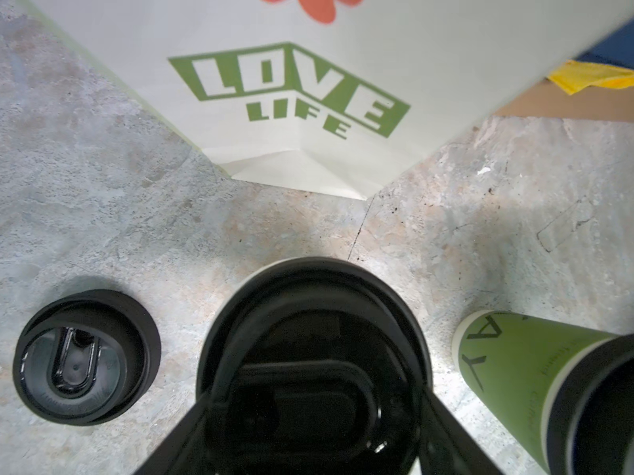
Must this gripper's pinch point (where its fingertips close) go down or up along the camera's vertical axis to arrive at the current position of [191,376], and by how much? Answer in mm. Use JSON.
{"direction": "down", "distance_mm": 49}

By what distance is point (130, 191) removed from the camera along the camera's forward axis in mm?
205

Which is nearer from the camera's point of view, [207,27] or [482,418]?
[207,27]

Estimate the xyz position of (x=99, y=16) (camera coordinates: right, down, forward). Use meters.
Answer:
(-0.049, -0.046, 0.060)

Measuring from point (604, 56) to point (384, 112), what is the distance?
0.618 ft

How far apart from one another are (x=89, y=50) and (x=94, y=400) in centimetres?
20.5

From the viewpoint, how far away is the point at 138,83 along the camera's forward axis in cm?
8.4

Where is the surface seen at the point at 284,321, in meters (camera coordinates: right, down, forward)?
(-0.010, 0.025, 0.084)

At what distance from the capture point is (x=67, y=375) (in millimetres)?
177

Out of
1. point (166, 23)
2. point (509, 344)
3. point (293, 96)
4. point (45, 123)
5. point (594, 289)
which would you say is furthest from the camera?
point (594, 289)

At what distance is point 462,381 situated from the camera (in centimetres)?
22.0

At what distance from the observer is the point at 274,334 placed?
0.273 ft

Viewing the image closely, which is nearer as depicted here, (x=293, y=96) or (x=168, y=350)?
(x=293, y=96)

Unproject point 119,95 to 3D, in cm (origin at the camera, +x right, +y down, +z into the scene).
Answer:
(-15.2, -10.1, 20.5)

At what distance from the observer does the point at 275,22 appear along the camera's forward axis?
0.066m

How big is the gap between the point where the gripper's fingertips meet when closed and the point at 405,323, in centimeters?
4.2

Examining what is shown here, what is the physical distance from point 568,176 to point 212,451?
302mm

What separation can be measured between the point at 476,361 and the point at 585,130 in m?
0.204

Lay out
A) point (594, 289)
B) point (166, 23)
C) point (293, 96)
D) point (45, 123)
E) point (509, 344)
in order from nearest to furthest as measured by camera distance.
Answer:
point (166, 23) < point (293, 96) < point (509, 344) < point (45, 123) < point (594, 289)

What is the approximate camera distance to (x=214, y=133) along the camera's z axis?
12.4 centimetres

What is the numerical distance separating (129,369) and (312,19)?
0.218m

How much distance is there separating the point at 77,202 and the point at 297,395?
0.746 ft

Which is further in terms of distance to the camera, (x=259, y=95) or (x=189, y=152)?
(x=189, y=152)

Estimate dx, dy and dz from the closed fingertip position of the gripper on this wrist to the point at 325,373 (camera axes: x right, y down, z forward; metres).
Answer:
(0.005, -0.014, -0.012)

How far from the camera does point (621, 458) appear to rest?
0.099 metres

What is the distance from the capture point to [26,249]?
200 mm

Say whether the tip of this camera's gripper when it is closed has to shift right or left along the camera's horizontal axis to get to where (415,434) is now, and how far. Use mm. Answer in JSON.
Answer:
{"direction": "right", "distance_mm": 33}
